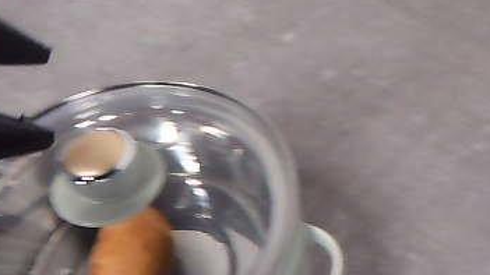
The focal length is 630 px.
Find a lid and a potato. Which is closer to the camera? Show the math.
Lid: pixel (222, 189), depth ≈ 51.8 cm
Potato: pixel (129, 263), depth ≈ 43.4 cm
Comparison: 43.4 < 51.8
Closer to the camera: potato
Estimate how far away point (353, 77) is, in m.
0.676
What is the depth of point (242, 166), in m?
0.482
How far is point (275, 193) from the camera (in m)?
0.421
